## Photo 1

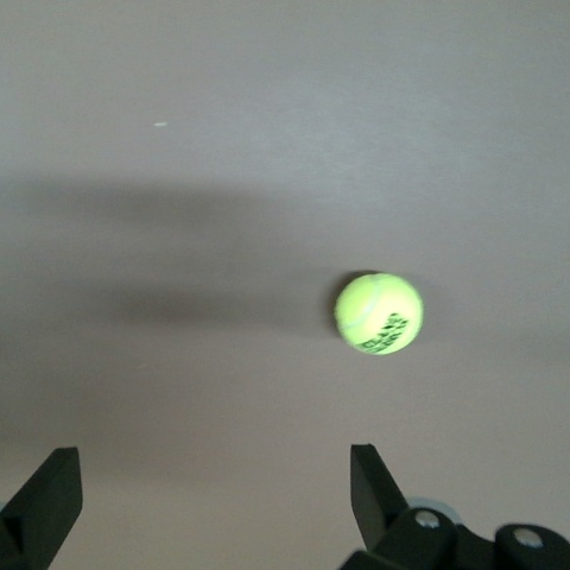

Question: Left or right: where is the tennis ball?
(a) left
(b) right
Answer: (b) right

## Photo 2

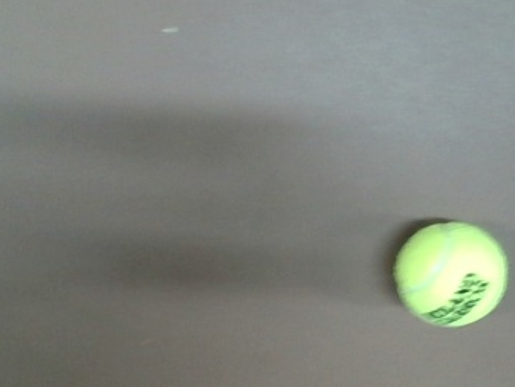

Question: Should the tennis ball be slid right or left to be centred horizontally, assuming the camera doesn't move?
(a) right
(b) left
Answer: (b) left

